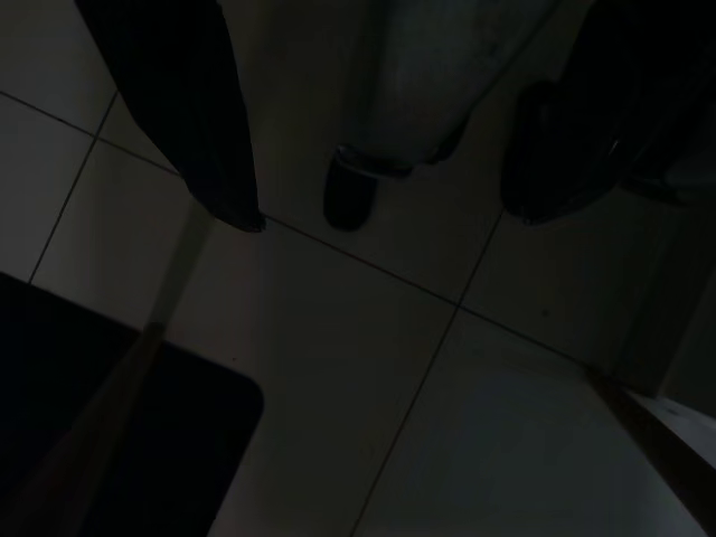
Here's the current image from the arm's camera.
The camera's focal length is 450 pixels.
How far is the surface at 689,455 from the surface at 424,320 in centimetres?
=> 34.8 cm
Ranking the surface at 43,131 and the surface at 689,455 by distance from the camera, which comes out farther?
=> the surface at 43,131
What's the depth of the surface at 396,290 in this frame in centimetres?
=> 67.3 cm
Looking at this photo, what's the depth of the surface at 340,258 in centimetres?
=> 66.5 cm
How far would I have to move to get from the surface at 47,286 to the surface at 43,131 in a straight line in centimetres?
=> 22.5 cm
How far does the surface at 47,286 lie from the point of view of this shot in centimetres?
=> 65.1 cm
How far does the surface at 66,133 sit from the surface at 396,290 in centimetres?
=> 53.3 cm
